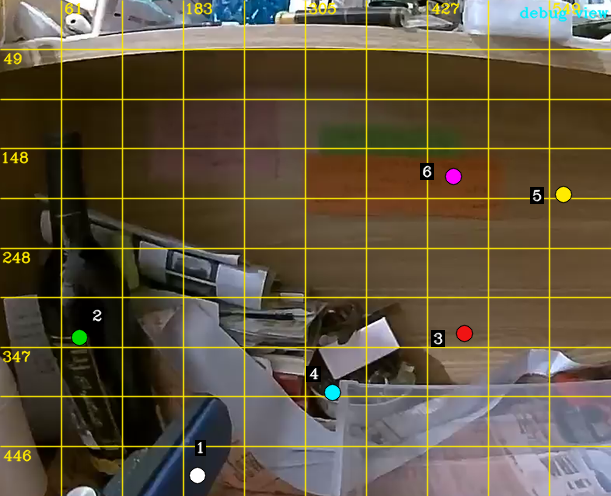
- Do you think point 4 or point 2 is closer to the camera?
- point 2
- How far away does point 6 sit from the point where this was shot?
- about 47.8 centimeters
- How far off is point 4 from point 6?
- about 25.2 centimeters
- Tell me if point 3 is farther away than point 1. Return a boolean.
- true
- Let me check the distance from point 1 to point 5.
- about 49.5 centimeters
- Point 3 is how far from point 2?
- about 40.0 centimeters
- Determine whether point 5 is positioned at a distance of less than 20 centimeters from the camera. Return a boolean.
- false
